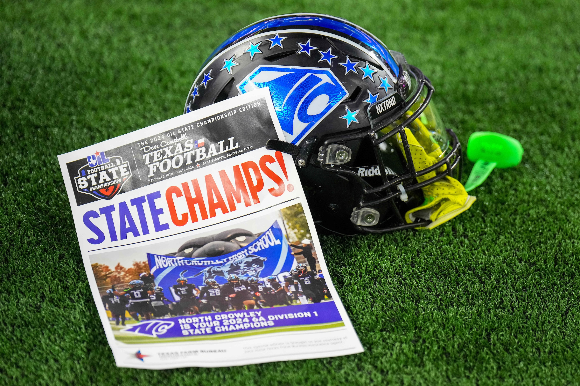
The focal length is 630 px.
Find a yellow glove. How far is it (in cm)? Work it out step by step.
Pixel: (438, 191)
Edges: (414, 121), (446, 221)
Span in pixels = √((446 − 414)² + (221 − 121)²) = 105 px
True span ≈ 10.8 cm
Distance = focal length × true span ÷ span in pixels = 630 × 10.8 ÷ 105 = 64.8 cm
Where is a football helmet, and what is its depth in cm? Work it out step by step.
Pixel: (346, 120)
Edges: (237, 32), (455, 215)
Span in pixels = √((455 − 237)² + (215 − 32)²) = 285 px
True span ≈ 26.6 cm
Distance = focal length × true span ÷ span in pixels = 630 × 26.6 ÷ 285 = 58.8 cm
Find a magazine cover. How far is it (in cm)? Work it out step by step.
Pixel: (204, 243)
Edges: (116, 139), (300, 357)
Span in pixels = √((300 − 116)² + (357 − 139)²) = 285 px
True span ≈ 26.9 cm
Distance = focal length × true span ÷ span in pixels = 630 × 26.9 ÷ 285 = 59.5 cm
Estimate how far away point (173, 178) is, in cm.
59.3
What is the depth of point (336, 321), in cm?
57.0
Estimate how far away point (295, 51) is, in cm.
57.1
